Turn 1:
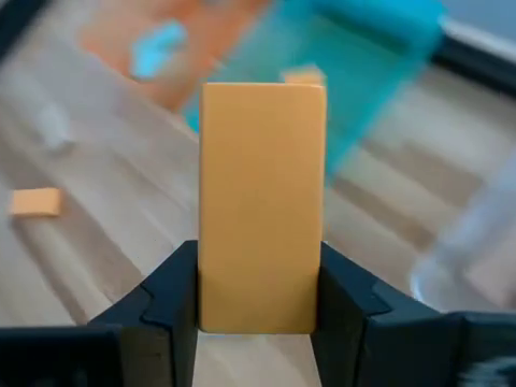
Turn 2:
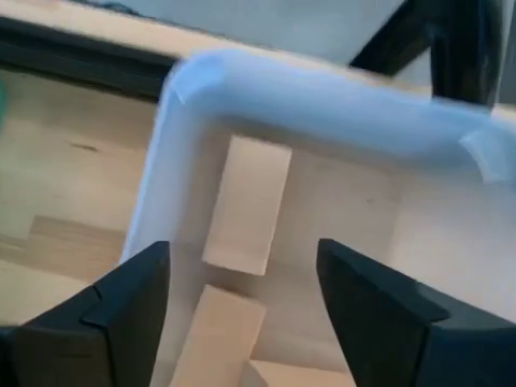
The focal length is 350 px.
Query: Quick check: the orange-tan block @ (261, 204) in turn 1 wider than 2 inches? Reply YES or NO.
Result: NO
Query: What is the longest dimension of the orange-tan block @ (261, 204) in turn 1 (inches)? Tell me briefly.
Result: The span of the orange-tan block @ (261, 204) in turn 1 along its longest direction is 2.4 inches.
